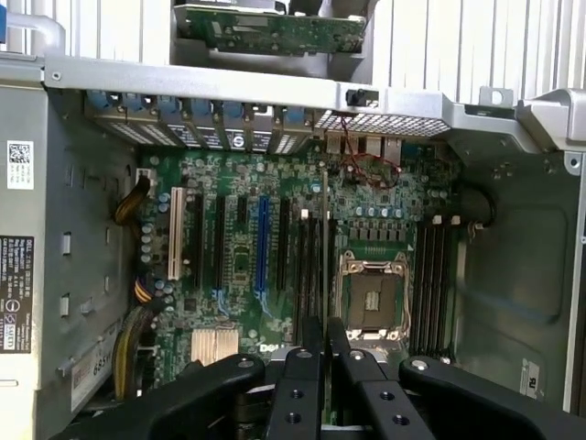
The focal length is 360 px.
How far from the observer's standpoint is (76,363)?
240mm

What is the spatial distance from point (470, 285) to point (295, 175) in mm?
212

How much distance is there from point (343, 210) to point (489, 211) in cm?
13.6

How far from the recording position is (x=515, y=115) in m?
0.240

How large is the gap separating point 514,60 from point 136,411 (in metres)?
0.493

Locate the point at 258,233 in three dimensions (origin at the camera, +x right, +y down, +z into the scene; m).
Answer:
(-0.033, 0.009, 0.356)

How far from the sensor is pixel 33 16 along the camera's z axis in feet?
0.714

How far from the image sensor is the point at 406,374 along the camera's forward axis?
0.099 meters

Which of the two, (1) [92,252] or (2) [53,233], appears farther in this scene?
(1) [92,252]

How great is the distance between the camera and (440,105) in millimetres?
216

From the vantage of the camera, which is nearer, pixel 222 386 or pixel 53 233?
pixel 222 386

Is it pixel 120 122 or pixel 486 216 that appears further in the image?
pixel 486 216

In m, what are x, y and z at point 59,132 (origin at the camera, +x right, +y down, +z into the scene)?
(-0.134, -0.053, 0.206)

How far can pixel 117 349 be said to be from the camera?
266 mm

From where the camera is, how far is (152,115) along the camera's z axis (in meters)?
0.237

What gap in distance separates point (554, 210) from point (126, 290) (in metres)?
0.364

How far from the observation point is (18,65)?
0.188m
